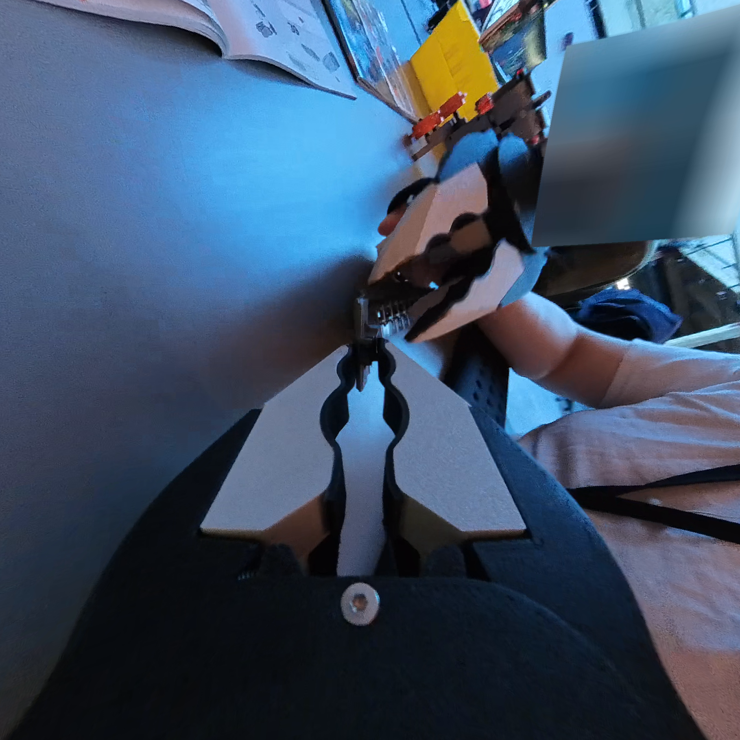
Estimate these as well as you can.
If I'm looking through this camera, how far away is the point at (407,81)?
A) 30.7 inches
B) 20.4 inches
B
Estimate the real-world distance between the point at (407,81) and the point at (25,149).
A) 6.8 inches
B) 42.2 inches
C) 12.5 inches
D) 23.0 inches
D
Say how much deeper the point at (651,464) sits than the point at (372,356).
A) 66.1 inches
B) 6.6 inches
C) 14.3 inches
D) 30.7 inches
B
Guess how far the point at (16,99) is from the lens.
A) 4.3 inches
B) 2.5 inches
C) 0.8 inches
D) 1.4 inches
A
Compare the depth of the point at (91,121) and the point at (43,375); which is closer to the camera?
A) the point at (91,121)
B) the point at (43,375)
B
